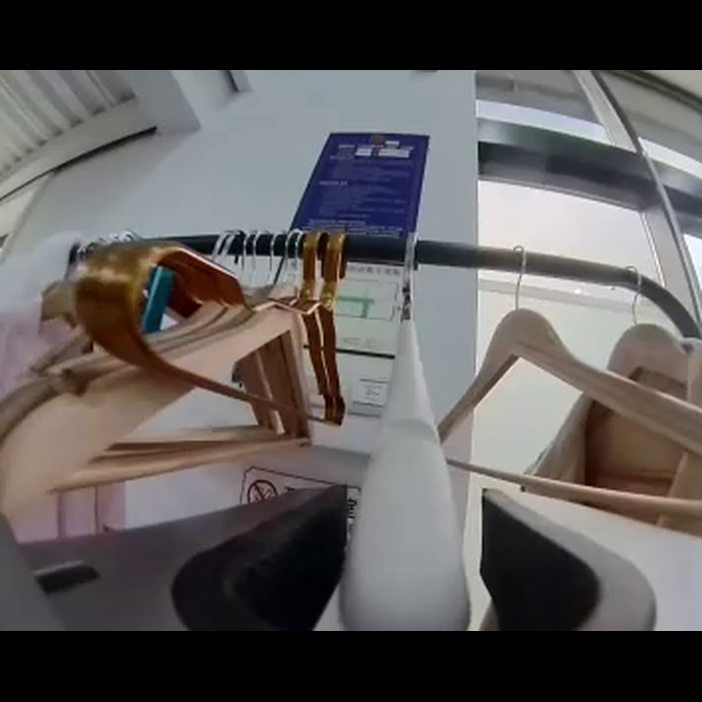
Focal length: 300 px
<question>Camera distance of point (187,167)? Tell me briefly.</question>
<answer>Maybe 929 mm.</answer>
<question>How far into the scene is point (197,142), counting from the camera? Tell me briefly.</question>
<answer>982 mm from the camera.</answer>
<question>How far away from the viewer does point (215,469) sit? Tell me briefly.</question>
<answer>Roughly 599 mm from the viewpoint.</answer>
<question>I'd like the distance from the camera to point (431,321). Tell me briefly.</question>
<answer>Point (431,321) sits about 583 mm away.</answer>
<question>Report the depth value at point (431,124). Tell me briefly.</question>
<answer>Looks like 773 mm.</answer>
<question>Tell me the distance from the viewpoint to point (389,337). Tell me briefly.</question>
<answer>Point (389,337) sits about 572 mm away.</answer>
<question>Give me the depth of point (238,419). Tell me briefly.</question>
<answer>Roughly 594 mm.</answer>
